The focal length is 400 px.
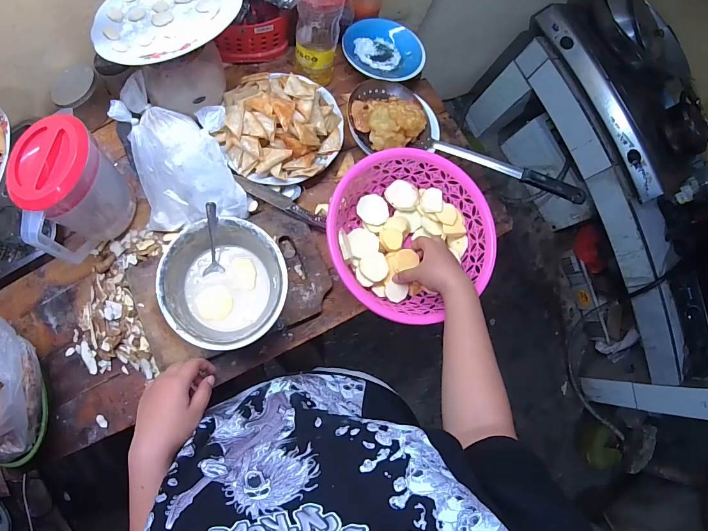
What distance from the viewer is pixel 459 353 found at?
46.1 cm

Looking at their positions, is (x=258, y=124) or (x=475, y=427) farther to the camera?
(x=258, y=124)

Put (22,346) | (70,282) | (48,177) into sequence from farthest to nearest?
1. (70,282)
2. (22,346)
3. (48,177)

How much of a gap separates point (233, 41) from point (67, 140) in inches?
14.38

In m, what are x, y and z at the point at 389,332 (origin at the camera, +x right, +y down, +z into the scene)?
(0.129, 0.242, 1.412)

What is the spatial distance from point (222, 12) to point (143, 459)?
555mm

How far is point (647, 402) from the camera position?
1.241m

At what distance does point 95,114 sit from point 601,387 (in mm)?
2075

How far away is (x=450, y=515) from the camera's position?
207mm

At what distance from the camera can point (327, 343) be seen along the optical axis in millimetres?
1367

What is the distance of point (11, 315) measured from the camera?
512mm

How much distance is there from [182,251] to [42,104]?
1.559 feet

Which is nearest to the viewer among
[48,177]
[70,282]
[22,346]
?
[48,177]

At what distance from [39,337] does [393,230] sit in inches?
25.44

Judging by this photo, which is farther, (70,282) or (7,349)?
(70,282)

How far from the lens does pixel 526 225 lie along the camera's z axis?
1.592m

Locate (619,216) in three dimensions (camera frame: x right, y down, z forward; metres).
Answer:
(0.895, -0.168, 1.096)

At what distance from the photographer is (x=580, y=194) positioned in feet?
1.884

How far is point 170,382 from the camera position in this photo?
1.316 feet

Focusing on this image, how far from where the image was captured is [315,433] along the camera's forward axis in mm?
307

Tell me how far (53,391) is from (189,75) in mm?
569

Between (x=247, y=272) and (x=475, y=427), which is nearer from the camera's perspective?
(x=475, y=427)

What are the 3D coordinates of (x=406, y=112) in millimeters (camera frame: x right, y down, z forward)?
(89, -252, 611)
